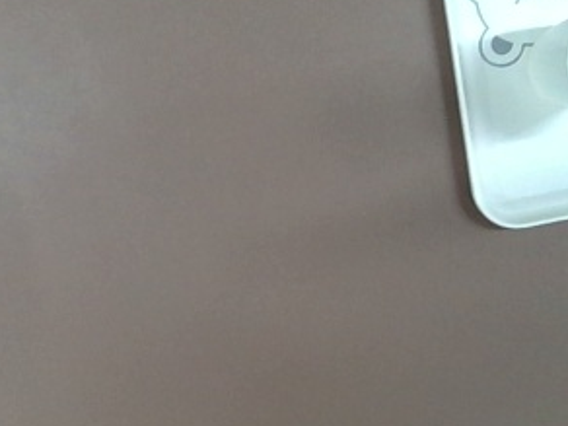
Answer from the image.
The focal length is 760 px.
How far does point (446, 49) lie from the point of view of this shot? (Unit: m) It's about 0.568 m away.
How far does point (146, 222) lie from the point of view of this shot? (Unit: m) It's about 0.561 m away.
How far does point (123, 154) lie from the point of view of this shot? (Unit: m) It's about 0.552 m away.
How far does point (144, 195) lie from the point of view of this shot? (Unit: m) It's about 0.558 m away.
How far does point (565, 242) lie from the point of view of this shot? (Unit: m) It's about 0.596 m away.
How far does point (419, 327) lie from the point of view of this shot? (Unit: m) It's about 0.594 m away.
